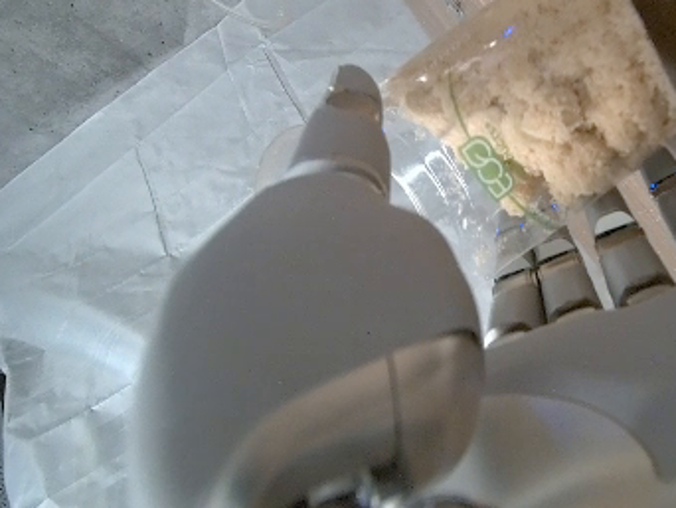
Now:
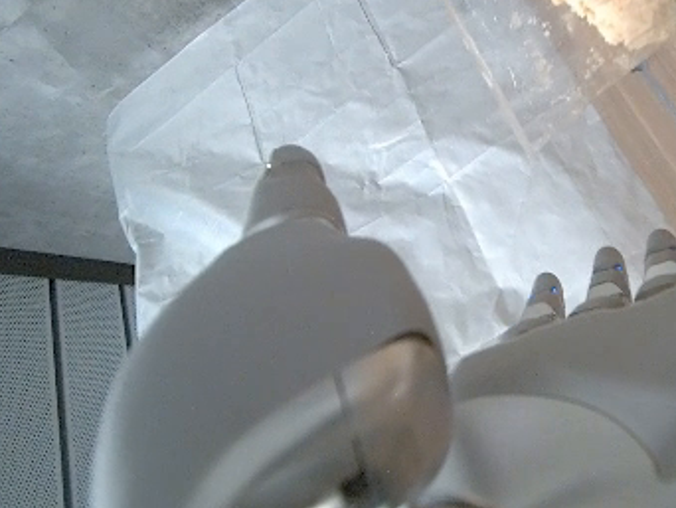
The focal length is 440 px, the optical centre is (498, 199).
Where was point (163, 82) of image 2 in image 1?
[48, 169]
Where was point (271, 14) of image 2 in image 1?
[177, 89]
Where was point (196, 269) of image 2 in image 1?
[84, 390]
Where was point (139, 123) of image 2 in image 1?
[17, 218]
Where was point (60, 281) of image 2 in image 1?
out of view
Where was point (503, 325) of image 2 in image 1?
hidden
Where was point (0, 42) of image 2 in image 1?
out of view
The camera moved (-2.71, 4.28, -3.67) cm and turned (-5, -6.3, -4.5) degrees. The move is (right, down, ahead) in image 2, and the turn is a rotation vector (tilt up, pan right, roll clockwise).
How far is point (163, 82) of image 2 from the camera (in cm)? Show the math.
In image 1: (48, 169)
Lens distortion: small, but non-square pixels can throw off triangulation
Depth by eye ≈ 101.0 cm
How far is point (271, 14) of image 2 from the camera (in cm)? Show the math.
In image 1: (177, 89)
Lens distortion: small, but non-square pixels can throw off triangulation
Depth by eye ≈ 95.9 cm
